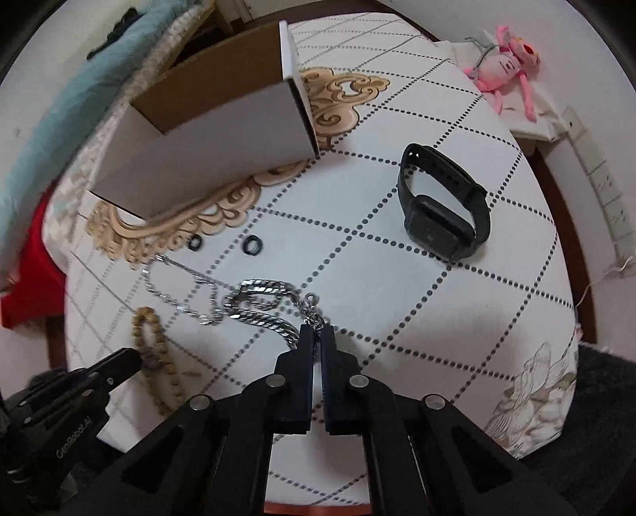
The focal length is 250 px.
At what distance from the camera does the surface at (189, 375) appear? About 14.8 cm.
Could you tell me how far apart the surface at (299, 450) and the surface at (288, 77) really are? About 21.0 cm.
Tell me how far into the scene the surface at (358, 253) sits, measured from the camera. About 14.1 cm.
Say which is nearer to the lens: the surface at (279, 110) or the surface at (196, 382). The surface at (279, 110).
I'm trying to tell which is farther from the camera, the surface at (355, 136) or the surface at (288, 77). The surface at (355, 136).
